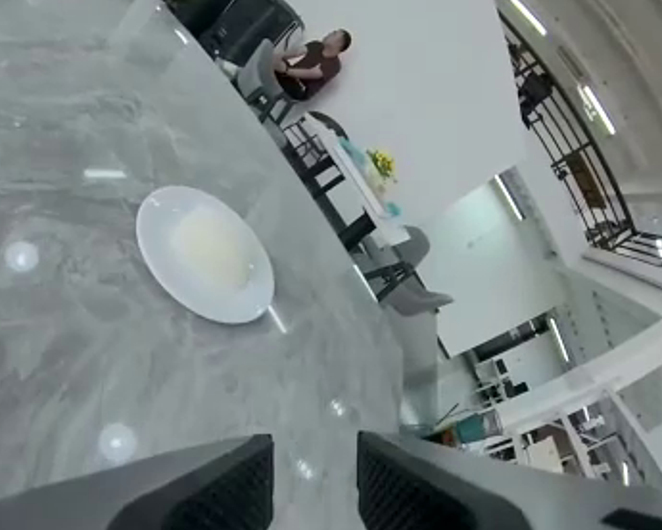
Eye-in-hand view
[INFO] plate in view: 1.
